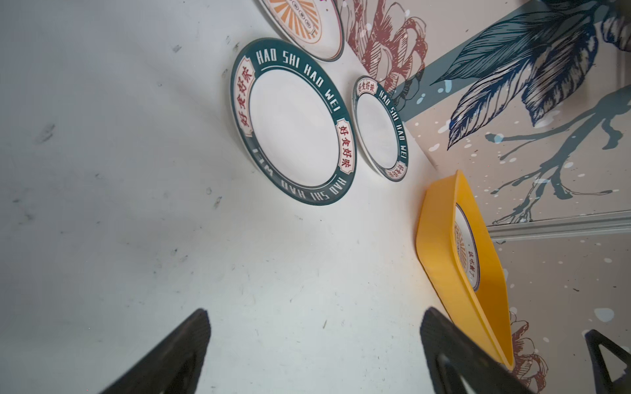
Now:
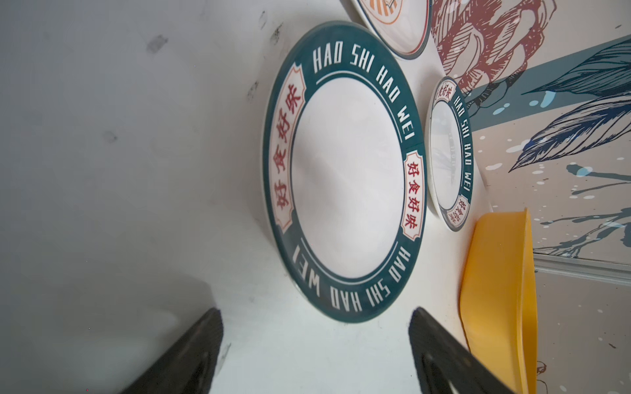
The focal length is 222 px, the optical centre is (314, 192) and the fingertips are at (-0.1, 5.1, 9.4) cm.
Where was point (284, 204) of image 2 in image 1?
[246, 125]
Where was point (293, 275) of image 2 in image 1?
[253, 157]
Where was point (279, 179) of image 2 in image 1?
[242, 111]
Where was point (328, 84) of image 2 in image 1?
[270, 71]
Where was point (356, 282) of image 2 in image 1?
[302, 187]
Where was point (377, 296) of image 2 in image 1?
[318, 197]
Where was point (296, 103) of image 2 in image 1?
[249, 77]
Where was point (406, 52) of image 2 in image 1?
[327, 58]
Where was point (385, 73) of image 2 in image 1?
[310, 68]
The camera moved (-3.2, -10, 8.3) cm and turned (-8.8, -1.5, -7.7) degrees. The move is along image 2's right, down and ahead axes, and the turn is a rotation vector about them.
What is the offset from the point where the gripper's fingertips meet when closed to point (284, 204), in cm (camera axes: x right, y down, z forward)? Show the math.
Match in image 1: (246, 125)
Lens distortion: small
With the camera's turn undone = (246, 125) rotated by (8.8, 1.5, 7.7) degrees = (261, 78)
Disparity in y = 78 - 204 = -126 px
Pixels from centre = 78 - 192 = -114 px
Depth = (focal length × move down - pixels from centre × move ahead) / disparity = (222 × (-10) - (-114) × 8.3) / (-126) = (-2220 - (-946.2)) / (-126) = -1273.8 / (-126) = 10.1 cm
Right of the camera = (x - centre x) × depth / focal length = (284 - 314) × 10.1 / 222 = -1.4 cm
Down from the camera = (y - centre y) × depth / focal length = (204 - 192) × 10.1 / 222 = 0.5 cm
From the fingertips = (right, down, depth) - fingertips = (-1.4, 0.5, 10.1) - (-0.1, 5.1, 9.4) = (-1.3, -4.6, 0.7) cm
Between the fingers? no
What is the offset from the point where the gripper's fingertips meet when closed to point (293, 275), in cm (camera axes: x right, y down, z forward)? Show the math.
Match in image 1: (253, 157)
Lens distortion: small
With the camera's turn undone = (253, 157) rotated by (8.8, 1.5, 7.7) degrees = (265, 113)
Disparity in y = 113 - 275 = -162 px
Pixels from centre = 113 - 192 = -79 px
Depth = (focal length × move down - pixels from centre × move ahead) / disparity = (222 × (-10) - (-79) × 8.3) / (-162) = (-2220 - (-655.7)) / (-162) = -1564.3 / (-162) = 9.7 cm
Right of the camera ≈ -0.9 cm
Down from the camera ≈ 3.4 cm
From the fingertips = (right, down, depth) - fingertips = (-0.9, 3.4, 9.7) - (-0.1, 5.1, 9.4) = (-0.8, -1.7, 0.3) cm
Between the fingers? maybe
